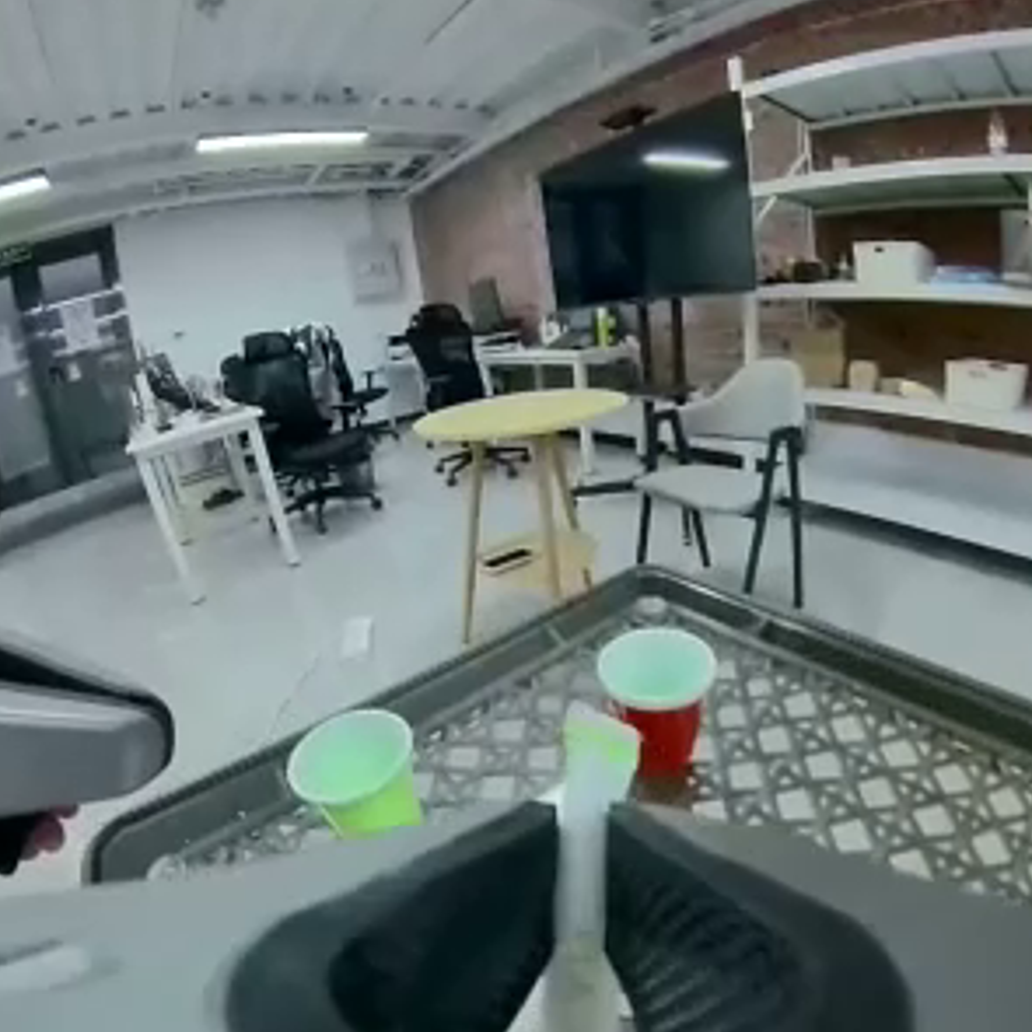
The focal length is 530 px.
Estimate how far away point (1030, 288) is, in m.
1.298
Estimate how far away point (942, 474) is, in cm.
224.6
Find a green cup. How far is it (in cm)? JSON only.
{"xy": [351, 767], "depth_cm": 31.1}
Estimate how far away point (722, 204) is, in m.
1.668
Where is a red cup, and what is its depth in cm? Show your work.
Position in the image: (655, 673)
Opposite edges: (657, 631), (657, 778)
Apparent size = 778 − 631 = 147 px
Actual size ≈ 10.0 cm
Depth = focal length × actual size / apparent size = 530 × 10.0 / 147 = 36.1 cm
